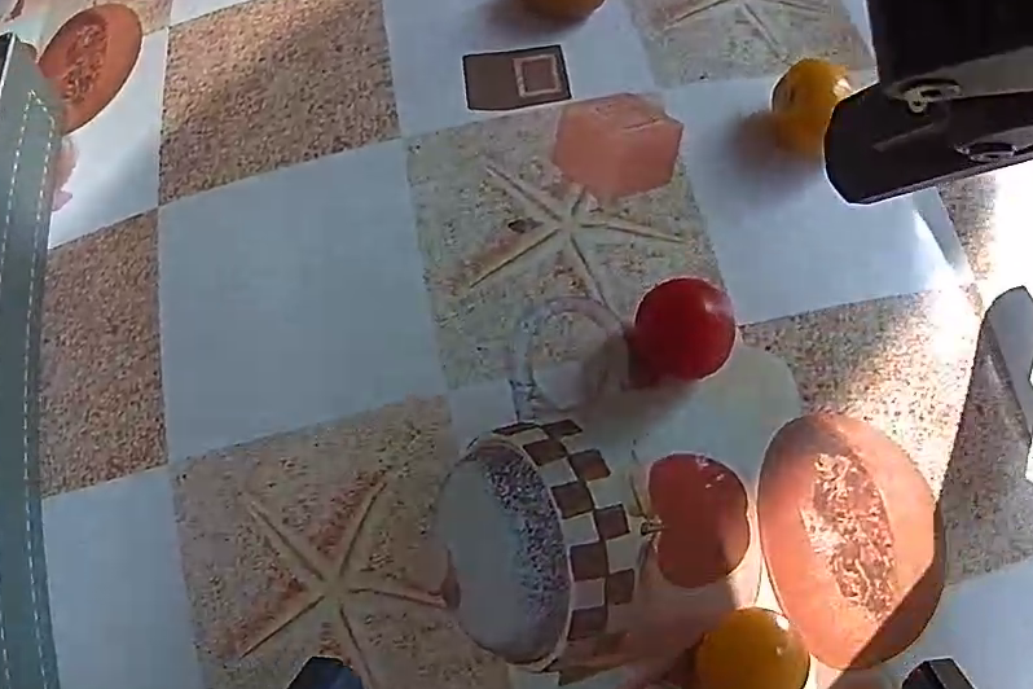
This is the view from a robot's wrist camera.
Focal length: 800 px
Q: If the picture loses rows of pixels from its bottom, does the small red tomato located at (684, 330) outlast the yellow tomato located at (748, 663)?
(A) no (B) yes
A: (B) yes
Q: To lose sight of the yellow tomato located at (748, 663) as quickly as possible by panning, which way should the camera go, right or left?
(A) left (B) right
A: (A) left
Q: If the photo were read like a map with north at the top, which of the small red tomato located at (684, 330) or the yellow tomato located at (748, 663) would be further north?
(A) the yellow tomato (B) the small red tomato
A: (B) the small red tomato
